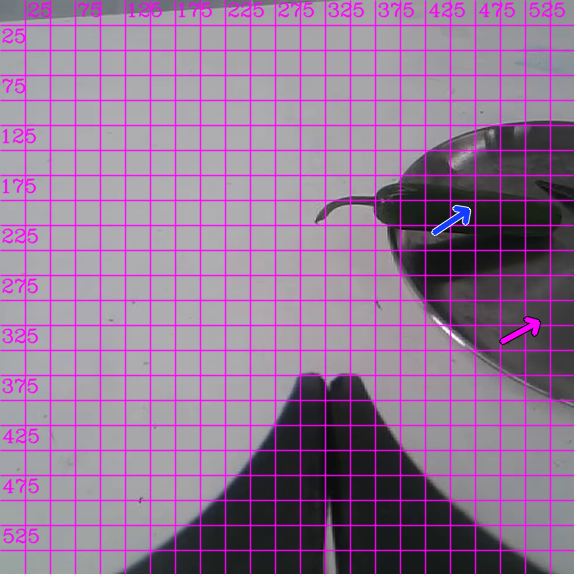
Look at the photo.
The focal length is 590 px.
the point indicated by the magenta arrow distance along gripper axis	16.3 centimetres
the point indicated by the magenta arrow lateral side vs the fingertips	right
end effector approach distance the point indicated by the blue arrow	21.1 centimetres
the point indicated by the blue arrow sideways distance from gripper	7.8 centimetres right
